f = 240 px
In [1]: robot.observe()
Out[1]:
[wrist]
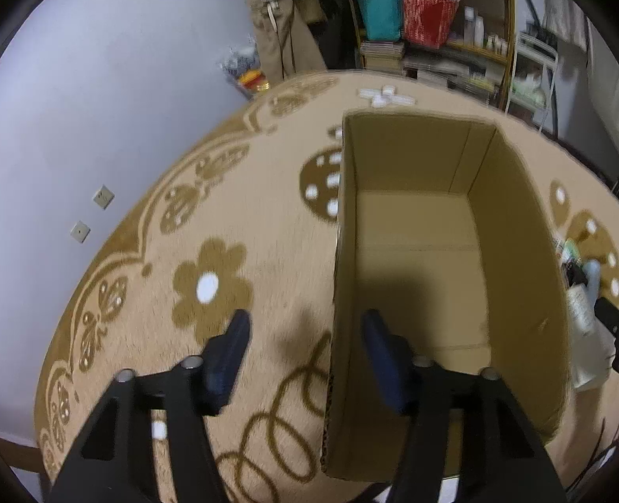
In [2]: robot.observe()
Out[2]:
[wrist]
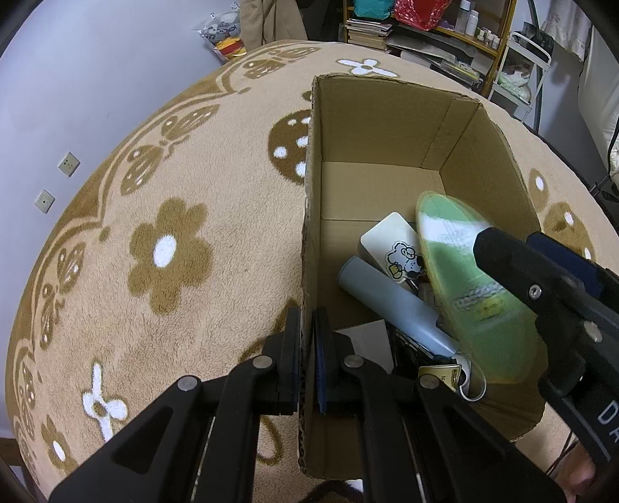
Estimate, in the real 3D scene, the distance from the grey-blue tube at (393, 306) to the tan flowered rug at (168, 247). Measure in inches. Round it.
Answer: Around 8 in.
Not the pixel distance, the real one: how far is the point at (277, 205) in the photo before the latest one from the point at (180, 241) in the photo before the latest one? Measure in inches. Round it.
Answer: Around 6 in.
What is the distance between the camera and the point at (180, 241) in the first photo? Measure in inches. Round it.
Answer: Around 12 in.
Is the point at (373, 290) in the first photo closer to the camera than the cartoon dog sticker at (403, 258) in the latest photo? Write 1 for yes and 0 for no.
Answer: 0
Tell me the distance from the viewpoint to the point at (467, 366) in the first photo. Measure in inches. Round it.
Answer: Around 6 in.
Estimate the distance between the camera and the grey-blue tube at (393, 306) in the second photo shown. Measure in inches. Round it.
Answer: Around 6 in.
